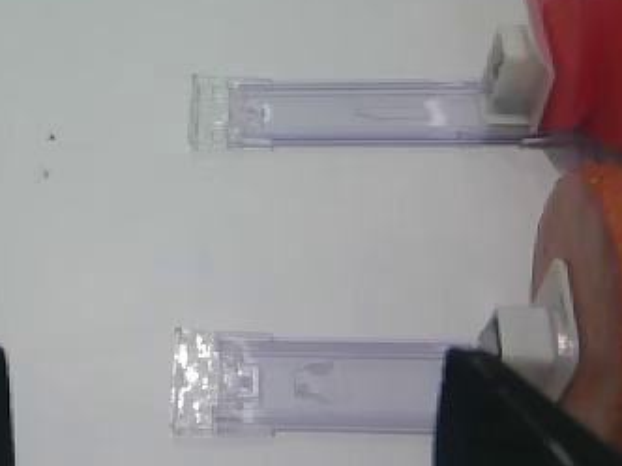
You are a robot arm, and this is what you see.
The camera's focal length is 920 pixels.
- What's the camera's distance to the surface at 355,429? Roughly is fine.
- 0.33 meters
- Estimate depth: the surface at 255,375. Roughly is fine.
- 0.34 meters
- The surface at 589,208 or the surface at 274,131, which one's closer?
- The surface at 589,208
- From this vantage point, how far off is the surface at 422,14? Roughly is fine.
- 0.44 meters
